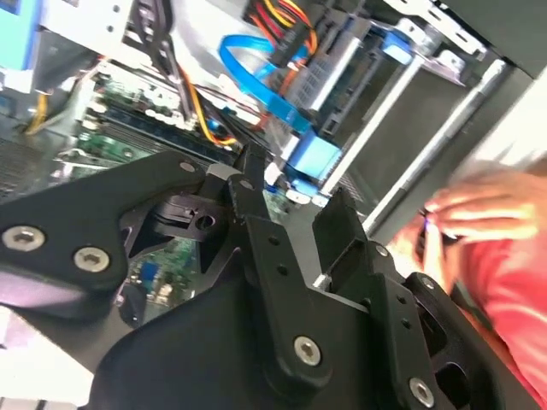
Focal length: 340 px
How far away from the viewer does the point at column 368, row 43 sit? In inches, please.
About 7.9 in from the camera.
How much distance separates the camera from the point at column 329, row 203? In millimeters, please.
149 mm.
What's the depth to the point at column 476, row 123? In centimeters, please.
The depth is 21.2 cm.
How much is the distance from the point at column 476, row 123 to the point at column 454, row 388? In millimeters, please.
Somewhere around 178 mm.
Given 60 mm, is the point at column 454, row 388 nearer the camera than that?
No
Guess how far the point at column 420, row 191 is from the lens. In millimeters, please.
I'd say 237 mm.
